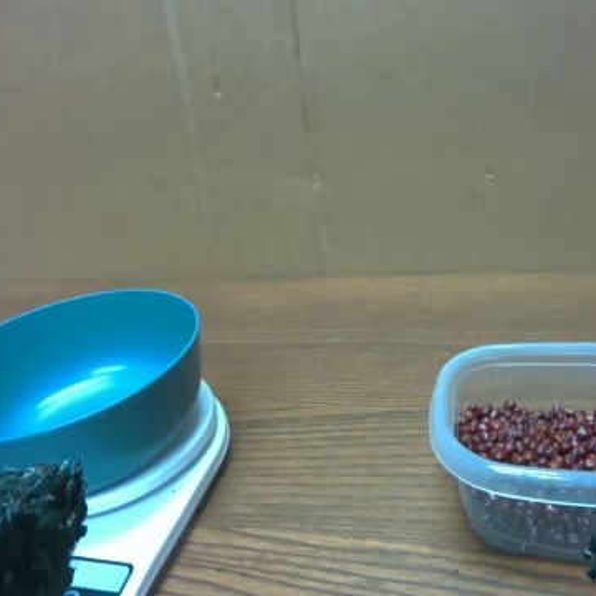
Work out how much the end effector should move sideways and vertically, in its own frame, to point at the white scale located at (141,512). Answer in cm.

left 12.1 centimetres, down 17.3 centimetres

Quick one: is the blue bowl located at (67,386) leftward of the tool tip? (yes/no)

yes

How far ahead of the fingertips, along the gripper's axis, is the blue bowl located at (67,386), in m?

0.258 metres

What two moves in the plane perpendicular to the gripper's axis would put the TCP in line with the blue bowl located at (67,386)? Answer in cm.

left 21.0 centimetres, down 15.4 centimetres

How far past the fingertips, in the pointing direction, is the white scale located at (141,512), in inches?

6.2 inches

